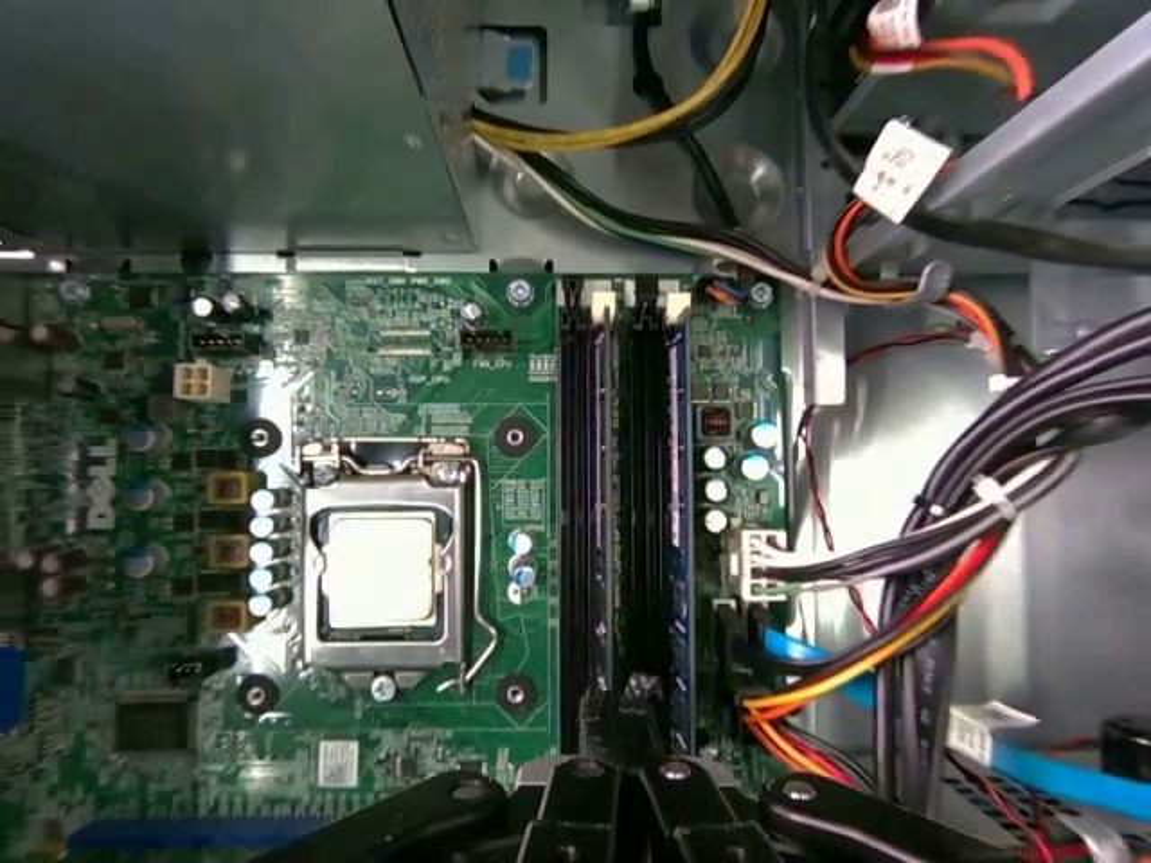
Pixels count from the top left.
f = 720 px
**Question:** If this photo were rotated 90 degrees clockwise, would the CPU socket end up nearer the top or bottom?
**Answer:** top

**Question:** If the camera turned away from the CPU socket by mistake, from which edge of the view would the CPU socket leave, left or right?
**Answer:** left

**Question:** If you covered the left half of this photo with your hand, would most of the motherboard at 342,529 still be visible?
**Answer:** no

